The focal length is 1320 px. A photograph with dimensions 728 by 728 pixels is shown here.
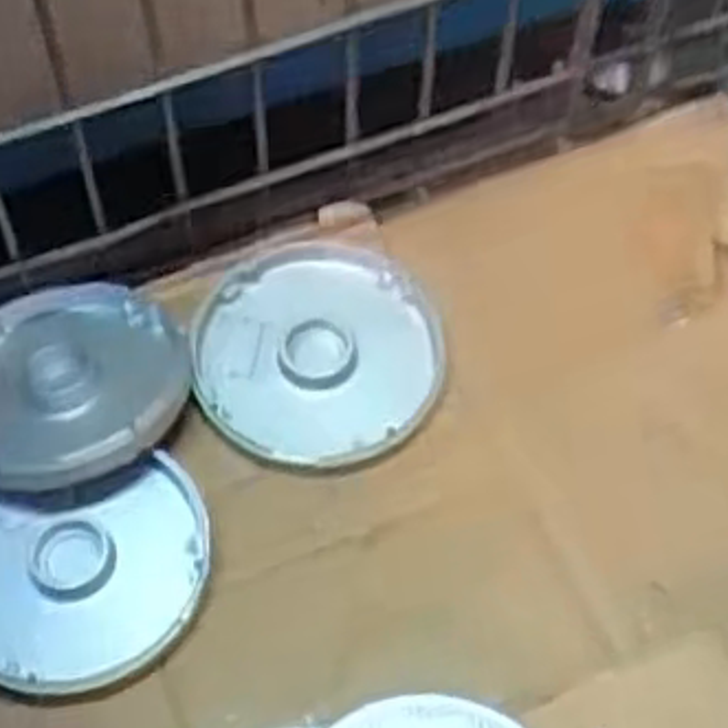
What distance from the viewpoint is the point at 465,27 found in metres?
0.886

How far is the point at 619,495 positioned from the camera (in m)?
0.717

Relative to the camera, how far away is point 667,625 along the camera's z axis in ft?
2.145

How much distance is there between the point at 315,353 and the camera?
0.740 m

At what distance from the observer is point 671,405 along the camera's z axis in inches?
29.19

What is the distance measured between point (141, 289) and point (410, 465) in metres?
0.195

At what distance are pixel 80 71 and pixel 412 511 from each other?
340 millimetres

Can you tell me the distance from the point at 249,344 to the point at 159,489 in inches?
4.07

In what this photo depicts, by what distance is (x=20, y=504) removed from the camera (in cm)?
68.3

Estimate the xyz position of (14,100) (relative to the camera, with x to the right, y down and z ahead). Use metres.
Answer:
(-0.205, -0.155, 0.763)

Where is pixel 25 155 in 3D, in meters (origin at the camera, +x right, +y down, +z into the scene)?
(-0.205, -0.127, 0.788)

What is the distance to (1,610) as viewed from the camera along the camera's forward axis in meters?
0.656

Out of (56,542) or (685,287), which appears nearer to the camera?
(56,542)

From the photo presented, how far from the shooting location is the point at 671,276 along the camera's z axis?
2.540ft

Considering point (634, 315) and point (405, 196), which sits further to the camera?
point (405, 196)

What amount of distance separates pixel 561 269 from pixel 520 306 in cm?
3.6

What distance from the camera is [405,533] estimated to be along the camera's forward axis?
2.318ft

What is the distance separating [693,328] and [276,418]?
0.247m

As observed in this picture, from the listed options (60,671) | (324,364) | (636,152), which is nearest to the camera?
(60,671)

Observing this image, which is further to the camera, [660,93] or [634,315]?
[660,93]

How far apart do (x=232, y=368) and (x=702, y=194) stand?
1.001 ft

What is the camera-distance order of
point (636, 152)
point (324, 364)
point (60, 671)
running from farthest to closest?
1. point (636, 152)
2. point (324, 364)
3. point (60, 671)

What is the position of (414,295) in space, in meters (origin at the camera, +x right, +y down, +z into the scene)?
(0.029, -0.039, 0.751)
